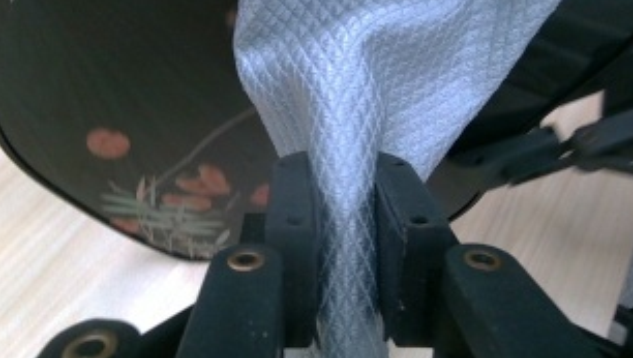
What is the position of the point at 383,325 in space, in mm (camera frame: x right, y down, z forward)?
(12, 27, 85)

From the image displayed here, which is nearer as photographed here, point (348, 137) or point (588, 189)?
point (348, 137)

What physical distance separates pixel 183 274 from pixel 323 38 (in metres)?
0.203

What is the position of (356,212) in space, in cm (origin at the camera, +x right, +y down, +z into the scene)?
(0.7, 0.6, 8.3)

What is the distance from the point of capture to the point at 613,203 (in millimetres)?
309

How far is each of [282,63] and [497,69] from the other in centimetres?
5.2

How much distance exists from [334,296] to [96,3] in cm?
9.0

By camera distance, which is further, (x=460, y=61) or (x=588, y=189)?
(x=588, y=189)

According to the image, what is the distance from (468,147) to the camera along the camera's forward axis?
200 mm

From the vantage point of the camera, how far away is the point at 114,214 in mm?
198

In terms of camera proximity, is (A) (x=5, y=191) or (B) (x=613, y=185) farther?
(B) (x=613, y=185)

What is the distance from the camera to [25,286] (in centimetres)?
24.1

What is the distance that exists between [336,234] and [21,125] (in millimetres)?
118

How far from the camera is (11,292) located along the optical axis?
0.783ft

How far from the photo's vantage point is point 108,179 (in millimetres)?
173

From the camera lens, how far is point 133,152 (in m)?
0.159

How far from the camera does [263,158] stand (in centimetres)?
16.9
